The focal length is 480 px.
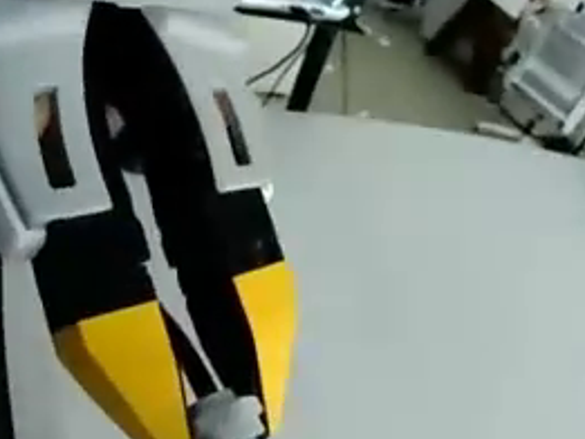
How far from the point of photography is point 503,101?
3.114 m

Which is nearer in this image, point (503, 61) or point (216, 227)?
point (216, 227)

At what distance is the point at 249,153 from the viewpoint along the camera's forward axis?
132mm

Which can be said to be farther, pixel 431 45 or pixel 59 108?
pixel 431 45

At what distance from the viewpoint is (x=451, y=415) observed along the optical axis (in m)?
0.336

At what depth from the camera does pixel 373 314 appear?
1.271 feet

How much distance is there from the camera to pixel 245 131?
132mm

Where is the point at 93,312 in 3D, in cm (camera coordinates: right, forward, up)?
(-4.2, 9.3, -1.9)

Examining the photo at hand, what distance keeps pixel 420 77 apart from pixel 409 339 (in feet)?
9.926

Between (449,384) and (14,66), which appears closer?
(14,66)

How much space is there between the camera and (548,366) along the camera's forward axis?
419 mm

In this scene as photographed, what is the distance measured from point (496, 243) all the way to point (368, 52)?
9.269ft

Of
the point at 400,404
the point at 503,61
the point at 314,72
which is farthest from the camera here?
the point at 503,61

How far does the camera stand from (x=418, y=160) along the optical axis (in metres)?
0.619

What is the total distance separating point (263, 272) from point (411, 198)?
44.3 centimetres

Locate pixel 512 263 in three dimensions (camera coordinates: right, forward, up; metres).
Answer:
(0.263, 0.525, -0.045)

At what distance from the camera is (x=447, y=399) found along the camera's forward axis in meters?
0.347

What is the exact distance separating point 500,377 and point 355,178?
0.264 m

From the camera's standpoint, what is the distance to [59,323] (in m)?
0.090

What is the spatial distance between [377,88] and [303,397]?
2555 mm

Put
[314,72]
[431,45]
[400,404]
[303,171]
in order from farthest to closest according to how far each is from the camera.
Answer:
[431,45] > [314,72] > [303,171] > [400,404]

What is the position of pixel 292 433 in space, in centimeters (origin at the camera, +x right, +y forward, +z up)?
(0.1, 28.6, -13.8)

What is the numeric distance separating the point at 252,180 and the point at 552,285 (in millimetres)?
527
